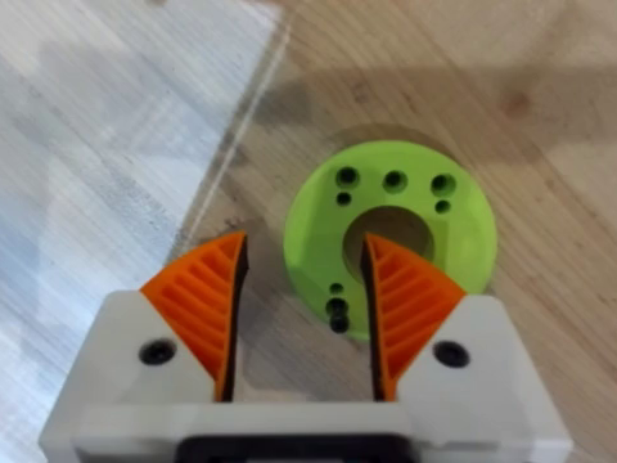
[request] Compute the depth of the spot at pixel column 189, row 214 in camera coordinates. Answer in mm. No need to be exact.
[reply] Somewhere near 225 mm.
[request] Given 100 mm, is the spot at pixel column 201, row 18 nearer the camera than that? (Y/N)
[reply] N.
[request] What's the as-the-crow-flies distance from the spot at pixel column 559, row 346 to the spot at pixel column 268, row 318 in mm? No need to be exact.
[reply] It comes to 138 mm.
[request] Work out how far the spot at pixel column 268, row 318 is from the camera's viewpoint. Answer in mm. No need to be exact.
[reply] Roughly 234 mm.
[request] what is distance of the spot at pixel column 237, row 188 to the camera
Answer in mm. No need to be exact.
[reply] 220 mm from the camera.
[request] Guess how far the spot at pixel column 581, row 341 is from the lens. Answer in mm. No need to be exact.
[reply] Maybe 223 mm.
